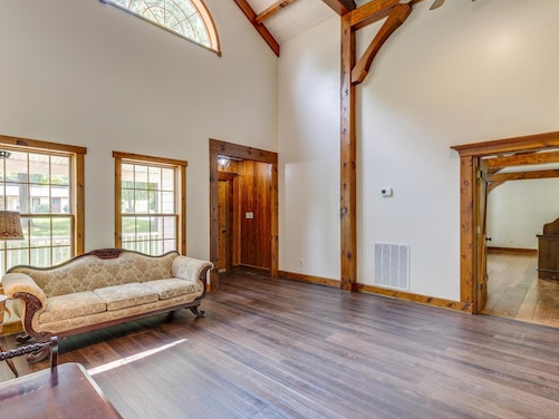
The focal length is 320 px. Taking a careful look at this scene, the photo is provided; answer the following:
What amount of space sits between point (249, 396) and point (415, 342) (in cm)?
189

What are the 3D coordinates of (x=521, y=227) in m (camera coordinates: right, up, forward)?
(7.97, -0.63, 10.90)

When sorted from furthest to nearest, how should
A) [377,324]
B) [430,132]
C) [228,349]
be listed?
[430,132] > [377,324] > [228,349]

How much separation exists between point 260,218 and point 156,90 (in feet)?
11.3

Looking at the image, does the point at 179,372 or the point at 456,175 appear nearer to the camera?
the point at 179,372

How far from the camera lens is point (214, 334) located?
10.9 ft

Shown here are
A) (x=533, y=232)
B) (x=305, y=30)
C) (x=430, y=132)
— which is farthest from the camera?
(x=533, y=232)

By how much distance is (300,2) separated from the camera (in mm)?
5615

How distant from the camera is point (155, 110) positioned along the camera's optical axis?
4.52 meters

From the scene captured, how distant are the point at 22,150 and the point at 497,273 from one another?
869cm

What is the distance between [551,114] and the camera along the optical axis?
12.5ft

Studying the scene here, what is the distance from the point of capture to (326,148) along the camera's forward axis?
227 inches

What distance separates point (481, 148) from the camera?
13.6 feet

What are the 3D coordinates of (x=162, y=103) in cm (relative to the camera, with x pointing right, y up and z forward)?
(-173, 156, 460)

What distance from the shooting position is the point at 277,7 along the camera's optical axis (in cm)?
570

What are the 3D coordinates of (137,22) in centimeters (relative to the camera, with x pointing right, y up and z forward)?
(-199, 260, 437)

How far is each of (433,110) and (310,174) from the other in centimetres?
220

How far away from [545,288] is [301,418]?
580cm

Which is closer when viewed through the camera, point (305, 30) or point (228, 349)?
point (228, 349)

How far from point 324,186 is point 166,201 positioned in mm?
2740

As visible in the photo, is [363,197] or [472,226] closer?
[472,226]

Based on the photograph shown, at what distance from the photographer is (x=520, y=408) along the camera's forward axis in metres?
2.17

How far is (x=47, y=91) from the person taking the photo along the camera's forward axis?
3.51 m
